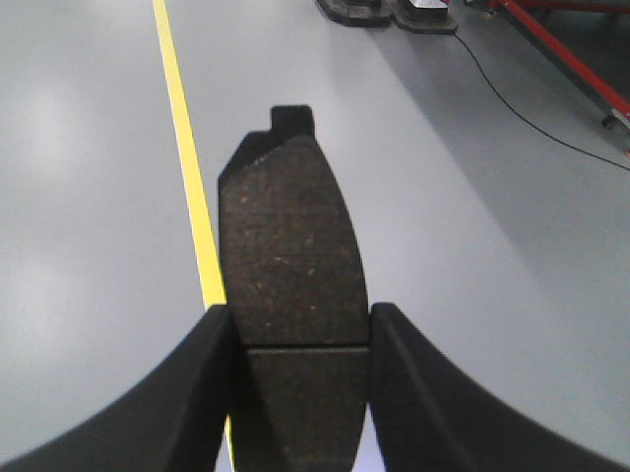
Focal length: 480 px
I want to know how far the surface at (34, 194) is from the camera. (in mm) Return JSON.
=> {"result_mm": 1422}
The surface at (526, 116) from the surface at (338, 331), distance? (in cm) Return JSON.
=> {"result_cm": 241.8}
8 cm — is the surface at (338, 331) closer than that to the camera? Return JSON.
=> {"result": false}
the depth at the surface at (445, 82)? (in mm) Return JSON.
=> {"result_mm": 2346}
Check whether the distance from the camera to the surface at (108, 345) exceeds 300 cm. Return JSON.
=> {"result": false}
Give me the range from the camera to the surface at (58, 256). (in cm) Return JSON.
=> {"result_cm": 129.3}
